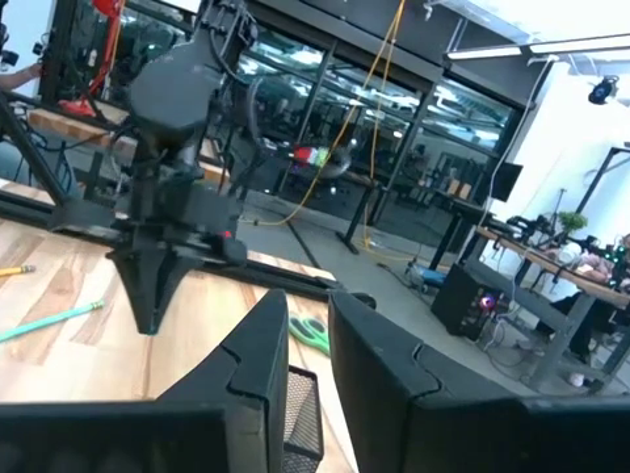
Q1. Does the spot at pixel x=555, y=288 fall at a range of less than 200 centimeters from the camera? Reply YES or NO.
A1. NO

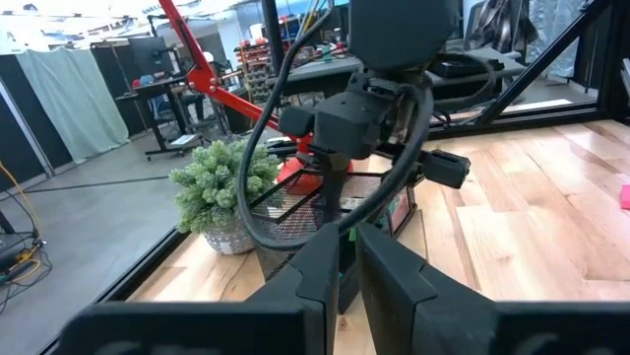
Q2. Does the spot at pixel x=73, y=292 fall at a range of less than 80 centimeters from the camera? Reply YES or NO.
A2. NO

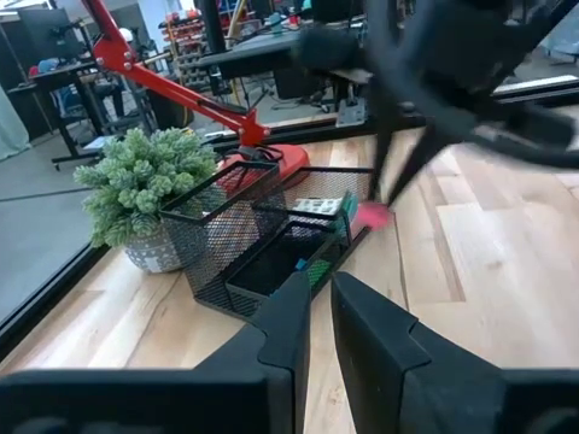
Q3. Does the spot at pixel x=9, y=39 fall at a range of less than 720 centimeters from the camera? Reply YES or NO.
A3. YES

